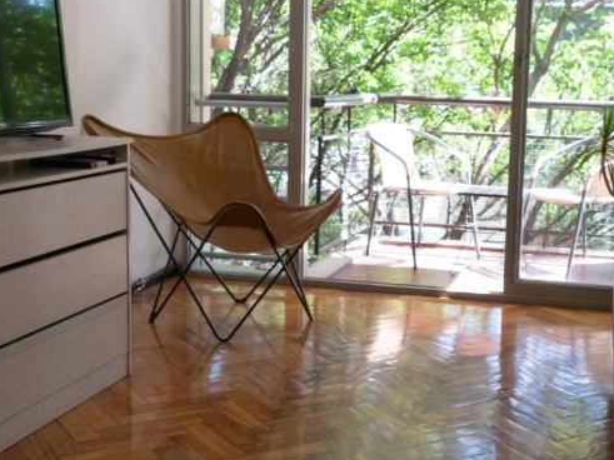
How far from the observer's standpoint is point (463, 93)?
7.10 metres

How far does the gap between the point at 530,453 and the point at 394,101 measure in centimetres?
373

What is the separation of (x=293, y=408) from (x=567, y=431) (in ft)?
2.95

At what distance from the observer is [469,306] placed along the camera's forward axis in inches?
181

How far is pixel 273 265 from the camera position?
4.53 metres

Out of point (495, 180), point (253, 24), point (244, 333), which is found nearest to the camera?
point (244, 333)

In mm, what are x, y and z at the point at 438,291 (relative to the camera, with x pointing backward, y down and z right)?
(-4834, 323, 688)

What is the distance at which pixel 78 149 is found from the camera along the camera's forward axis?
304 centimetres

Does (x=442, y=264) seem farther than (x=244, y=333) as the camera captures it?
Yes

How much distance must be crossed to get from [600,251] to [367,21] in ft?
10.5

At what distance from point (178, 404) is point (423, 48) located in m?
4.59

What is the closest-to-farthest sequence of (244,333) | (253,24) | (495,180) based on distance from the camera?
(244,333), (253,24), (495,180)

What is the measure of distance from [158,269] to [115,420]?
2.03 m

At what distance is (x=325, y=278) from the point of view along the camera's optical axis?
509cm

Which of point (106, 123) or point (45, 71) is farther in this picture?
point (106, 123)

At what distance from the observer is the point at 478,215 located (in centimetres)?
587

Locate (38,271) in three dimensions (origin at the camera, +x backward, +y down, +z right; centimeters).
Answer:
(-288, 12, -80)

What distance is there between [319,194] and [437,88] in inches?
86.2

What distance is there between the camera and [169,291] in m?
4.67

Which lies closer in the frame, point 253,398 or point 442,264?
point 253,398

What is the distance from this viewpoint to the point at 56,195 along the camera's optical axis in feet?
9.65

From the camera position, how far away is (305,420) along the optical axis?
3.02m

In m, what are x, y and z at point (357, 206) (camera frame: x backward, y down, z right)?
(-5.91, -0.15, 0.32)
